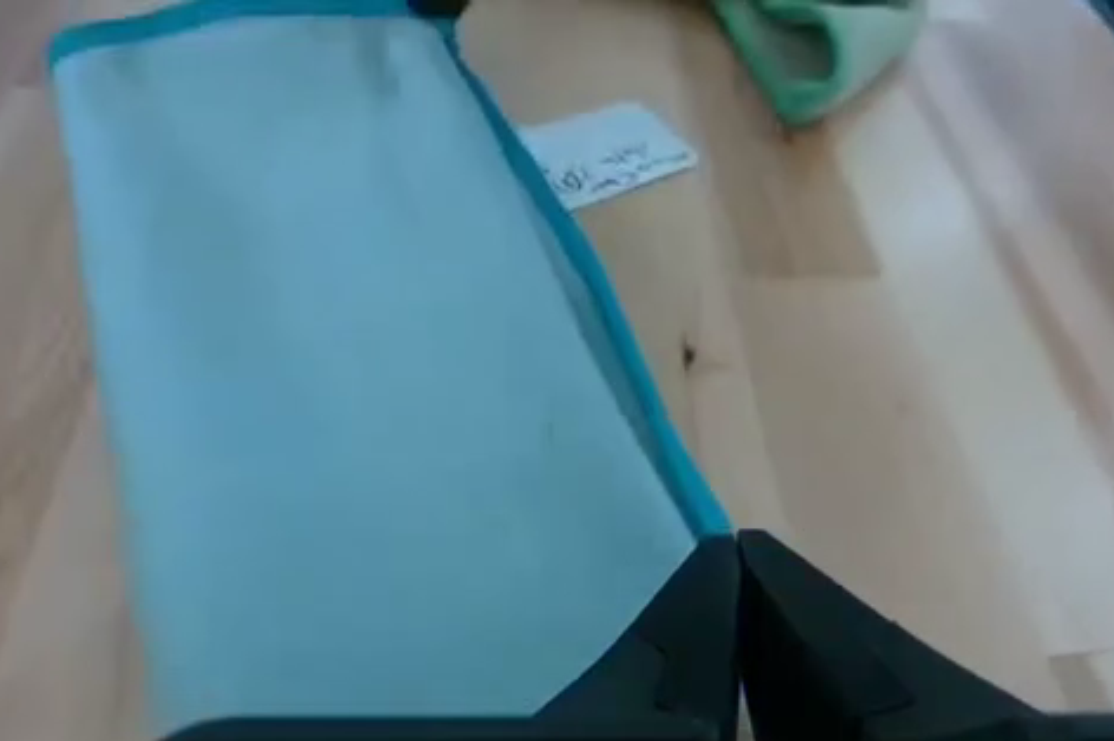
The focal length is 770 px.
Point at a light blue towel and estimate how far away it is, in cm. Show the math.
Pixel: (421, 508)
Endpoints: (105, 397), (623, 319)
Size in pixels = sqrt((623 - 105)**2 + (397 - 319)**2) = 524 px
Actual size ~ 10.1 cm
Distance from the camera = focal length * actual size / size in pixels = 770 * 10.1 / 524 = 14.8 cm
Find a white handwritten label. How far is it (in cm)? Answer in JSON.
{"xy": [603, 152], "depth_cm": 21.3}
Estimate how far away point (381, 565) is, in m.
0.129
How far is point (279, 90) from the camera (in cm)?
18.9
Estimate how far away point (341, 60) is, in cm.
19.7
